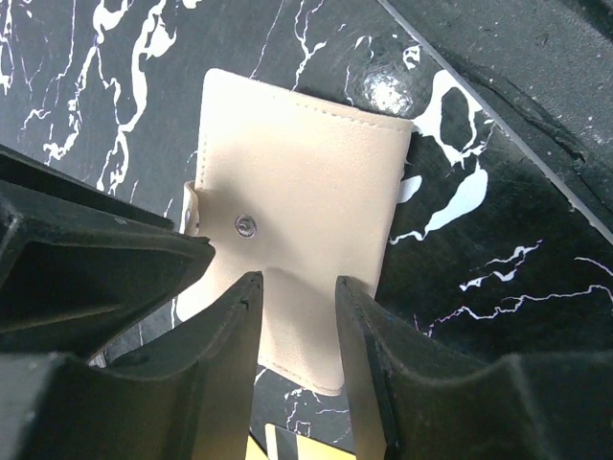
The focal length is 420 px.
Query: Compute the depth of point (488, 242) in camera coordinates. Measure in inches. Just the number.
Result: 5.0
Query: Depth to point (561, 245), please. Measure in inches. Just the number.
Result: 4.5
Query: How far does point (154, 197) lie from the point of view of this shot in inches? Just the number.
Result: 8.6
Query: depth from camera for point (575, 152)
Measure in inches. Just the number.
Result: 4.6
